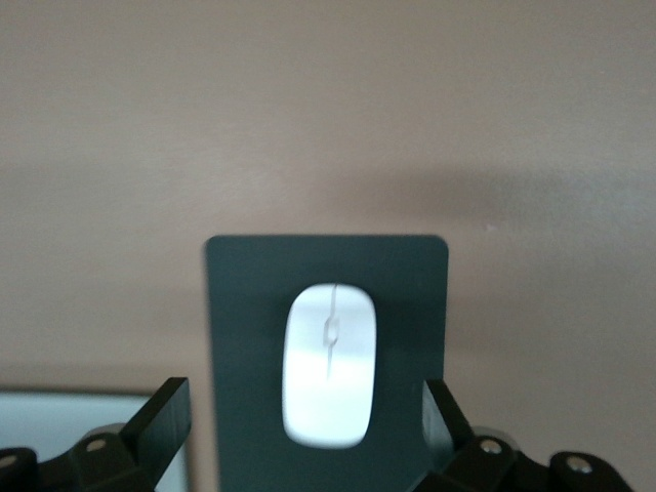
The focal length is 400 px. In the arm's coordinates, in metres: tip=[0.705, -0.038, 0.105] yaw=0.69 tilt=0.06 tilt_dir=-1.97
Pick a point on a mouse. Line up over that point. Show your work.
Mouse: at (330, 365)
Spot straight below the gripper: (322, 330)
Offset right in the picture ~ 0.005 m
Offset up in the picture ~ -0.024 m
Picture right, in the arm's axes = (cos(yaw), sin(yaw)) = (cos(0.69), sin(0.69)) = (0.771, 0.637)
Picture up, in the arm's axes = (-sin(yaw), cos(yaw)) = (-0.637, 0.771)
Move = offset right * picture right + offset up * picture up = 0.005 * (0.771, 0.637) + (-0.024) * (-0.637, 0.771) = (0.019, -0.015) m
New position = tip + move = (0.705, -0.038) + (0.019, -0.015) = (0.724, -0.053) m
Distance to move = sqrt(0.019**2 + (-0.015)**2) = 0.024 m
Lined up to begin with (within 0.02 m)? 0.024 >= 0.02, so no
